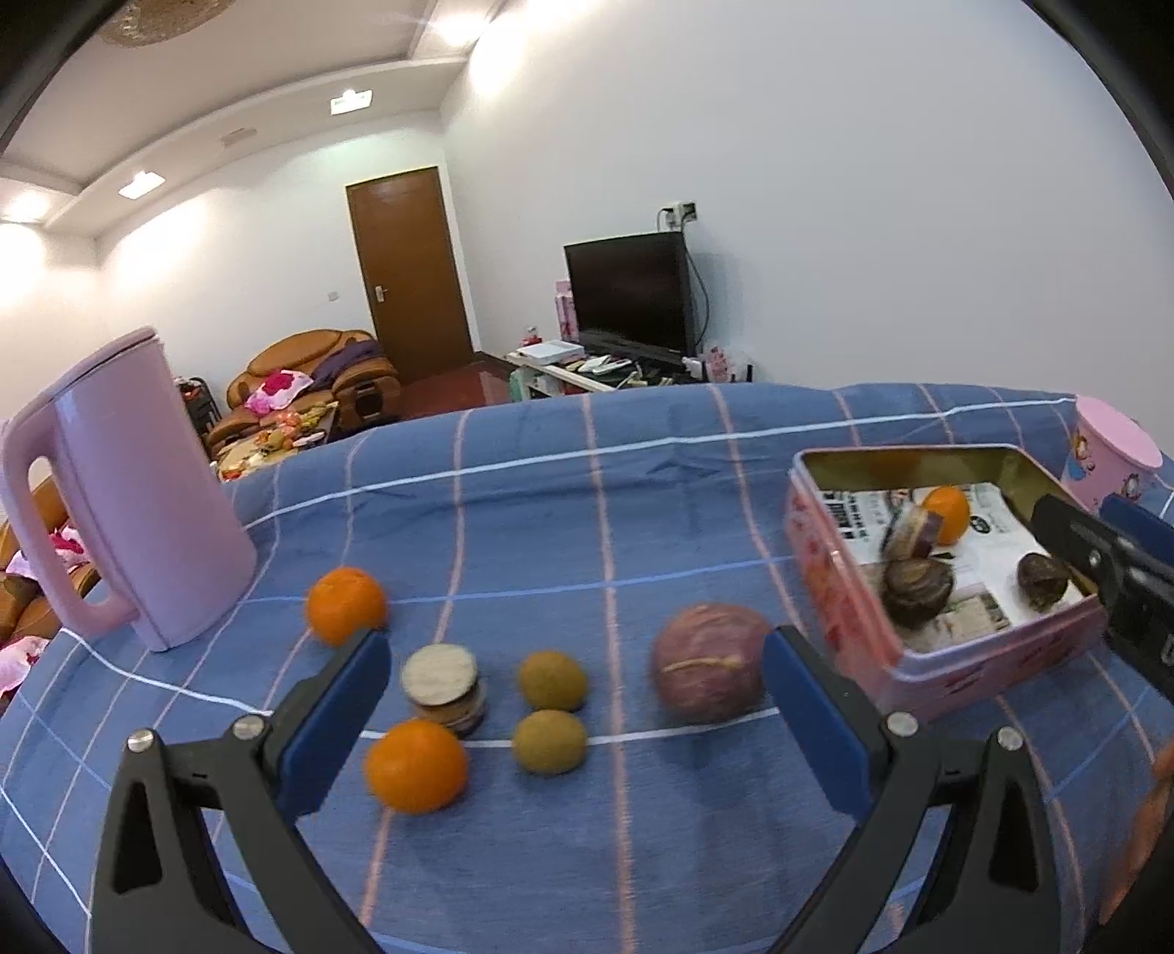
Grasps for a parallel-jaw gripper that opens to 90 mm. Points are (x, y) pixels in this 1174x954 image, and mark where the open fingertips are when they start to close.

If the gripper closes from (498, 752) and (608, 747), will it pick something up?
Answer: Yes

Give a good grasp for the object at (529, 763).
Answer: [[500, 773], [602, 723]]

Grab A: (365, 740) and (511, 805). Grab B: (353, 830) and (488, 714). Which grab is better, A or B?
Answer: A

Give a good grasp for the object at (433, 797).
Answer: [[376, 732], [494, 827]]

